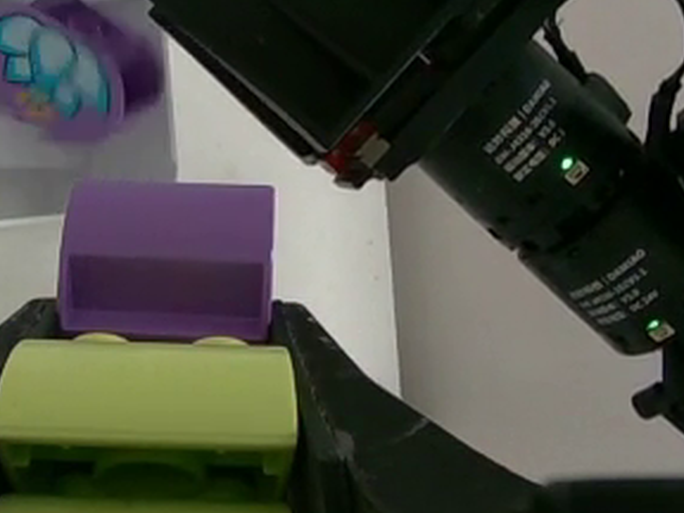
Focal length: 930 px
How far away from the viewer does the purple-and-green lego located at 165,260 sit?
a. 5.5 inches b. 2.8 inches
a
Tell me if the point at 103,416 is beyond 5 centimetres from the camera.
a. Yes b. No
a
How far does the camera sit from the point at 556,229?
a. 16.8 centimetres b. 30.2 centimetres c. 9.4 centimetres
b
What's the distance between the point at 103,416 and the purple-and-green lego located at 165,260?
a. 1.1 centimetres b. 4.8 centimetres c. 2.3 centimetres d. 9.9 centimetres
b
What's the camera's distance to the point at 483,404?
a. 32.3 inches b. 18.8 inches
a
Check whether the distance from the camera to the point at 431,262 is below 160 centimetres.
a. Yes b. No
a
